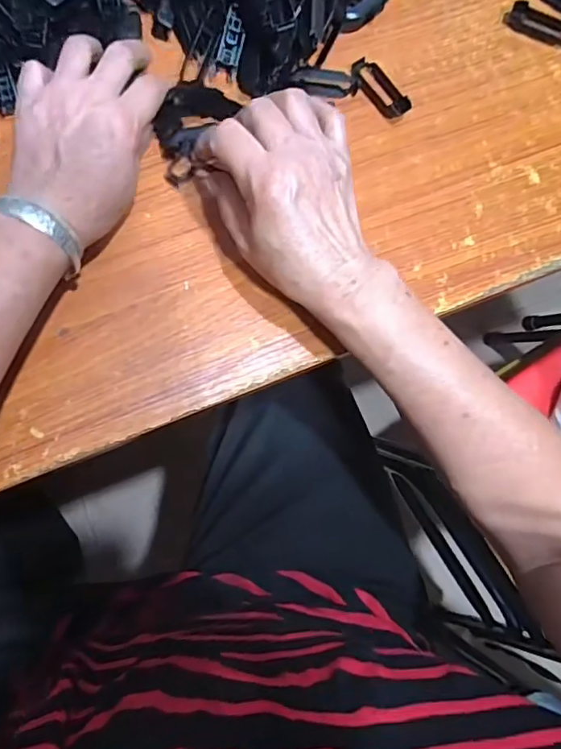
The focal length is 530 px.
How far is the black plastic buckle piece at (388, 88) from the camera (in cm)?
41.5
